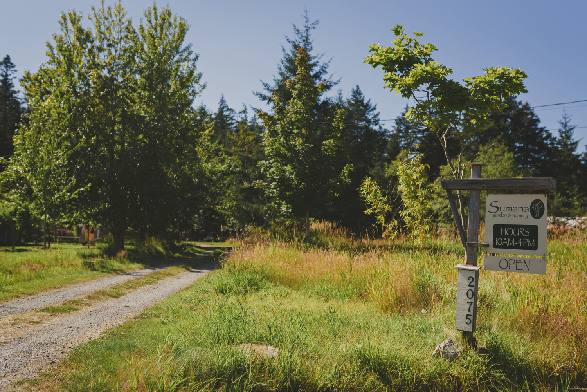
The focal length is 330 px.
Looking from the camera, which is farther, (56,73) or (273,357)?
(56,73)

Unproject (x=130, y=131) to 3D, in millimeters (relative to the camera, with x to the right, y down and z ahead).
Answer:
(-7185, -2840, 14648)

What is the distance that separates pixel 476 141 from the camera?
2992 centimetres

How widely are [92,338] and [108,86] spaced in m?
13.4

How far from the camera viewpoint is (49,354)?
399cm

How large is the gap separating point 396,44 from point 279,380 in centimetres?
484

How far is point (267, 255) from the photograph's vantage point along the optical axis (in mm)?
8766

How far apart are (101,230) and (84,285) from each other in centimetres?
1459

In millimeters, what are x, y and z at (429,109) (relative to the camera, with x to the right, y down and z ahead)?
(2110, -1338, 5152)

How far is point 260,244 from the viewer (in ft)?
32.3

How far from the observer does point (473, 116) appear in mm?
4980

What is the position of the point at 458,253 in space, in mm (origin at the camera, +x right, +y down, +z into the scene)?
(4529, 1565, 9125)

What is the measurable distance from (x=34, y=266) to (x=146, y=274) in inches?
120

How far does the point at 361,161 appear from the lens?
2725 cm

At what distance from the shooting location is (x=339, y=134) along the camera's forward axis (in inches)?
540

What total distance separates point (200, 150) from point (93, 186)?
6482mm

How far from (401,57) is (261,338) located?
4.42 metres

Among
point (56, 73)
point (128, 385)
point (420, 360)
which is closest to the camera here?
point (128, 385)

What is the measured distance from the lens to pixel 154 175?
594 inches

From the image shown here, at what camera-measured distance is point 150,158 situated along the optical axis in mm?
14930

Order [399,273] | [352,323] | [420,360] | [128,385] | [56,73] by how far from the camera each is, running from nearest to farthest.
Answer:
[128,385], [420,360], [352,323], [399,273], [56,73]

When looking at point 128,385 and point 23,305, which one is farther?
point 23,305

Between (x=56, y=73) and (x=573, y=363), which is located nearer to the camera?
(x=573, y=363)
